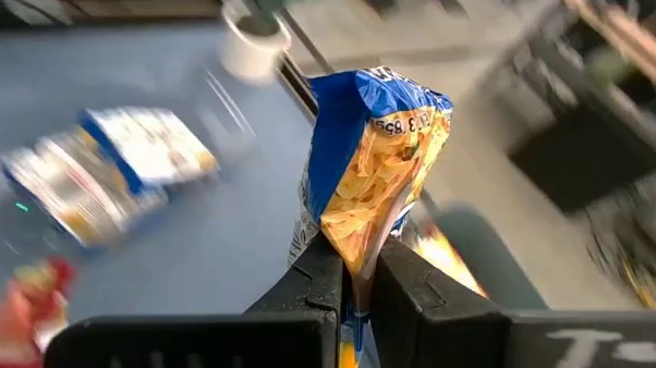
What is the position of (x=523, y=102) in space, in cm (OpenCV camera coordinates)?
(165.3, -68.6, 300.5)

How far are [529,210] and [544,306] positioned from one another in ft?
6.747

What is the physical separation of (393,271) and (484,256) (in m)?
0.422

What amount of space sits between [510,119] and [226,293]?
289.1 cm

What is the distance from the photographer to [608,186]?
208.4 centimetres

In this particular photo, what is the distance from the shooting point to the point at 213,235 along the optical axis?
40.9 cm

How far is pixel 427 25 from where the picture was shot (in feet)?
10.006

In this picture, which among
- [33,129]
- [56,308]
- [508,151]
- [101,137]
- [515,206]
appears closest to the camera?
[56,308]

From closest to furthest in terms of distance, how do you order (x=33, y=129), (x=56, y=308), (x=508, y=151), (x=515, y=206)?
(x=56, y=308) → (x=33, y=129) → (x=515, y=206) → (x=508, y=151)

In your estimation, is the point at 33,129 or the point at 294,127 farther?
the point at 294,127

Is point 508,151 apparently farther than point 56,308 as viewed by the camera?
Yes

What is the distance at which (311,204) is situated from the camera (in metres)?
0.085

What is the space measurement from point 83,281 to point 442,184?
1.880 meters

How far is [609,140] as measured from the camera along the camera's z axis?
1984 millimetres

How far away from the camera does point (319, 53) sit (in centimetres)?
213.7

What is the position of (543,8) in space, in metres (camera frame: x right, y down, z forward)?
(2.586, -2.114, 4.257)

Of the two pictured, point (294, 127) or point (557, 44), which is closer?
point (294, 127)

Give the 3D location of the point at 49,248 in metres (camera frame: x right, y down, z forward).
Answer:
(-0.264, 0.062, 0.332)

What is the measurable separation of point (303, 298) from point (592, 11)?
2.642m

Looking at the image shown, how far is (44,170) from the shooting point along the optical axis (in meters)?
0.333

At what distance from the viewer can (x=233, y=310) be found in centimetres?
37.4

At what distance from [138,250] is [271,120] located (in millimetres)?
270

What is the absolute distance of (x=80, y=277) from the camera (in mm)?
332
